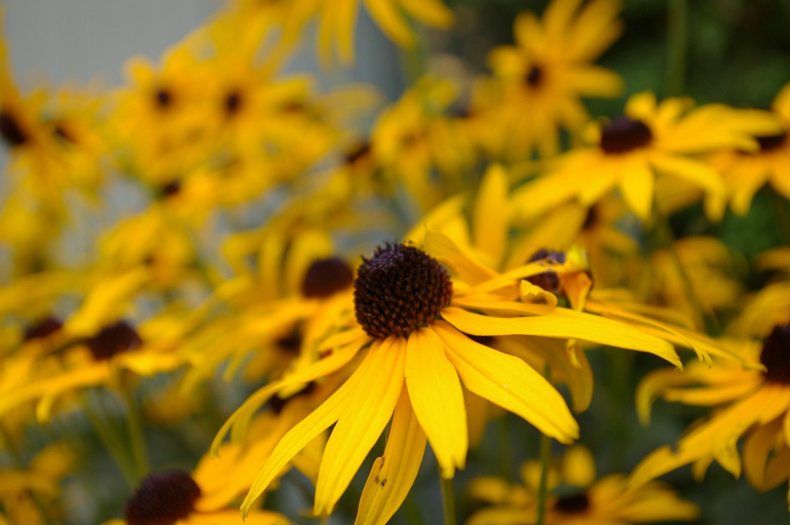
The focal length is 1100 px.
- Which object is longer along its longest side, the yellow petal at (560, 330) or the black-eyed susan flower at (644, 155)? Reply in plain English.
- In real life, the black-eyed susan flower.
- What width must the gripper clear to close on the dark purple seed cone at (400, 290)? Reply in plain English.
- About 17 millimeters across.
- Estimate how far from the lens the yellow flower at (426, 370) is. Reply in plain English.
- The camera is 184 millimeters from the yellow flower at (426, 370).
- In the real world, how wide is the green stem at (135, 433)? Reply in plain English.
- Approximately 3 millimeters.
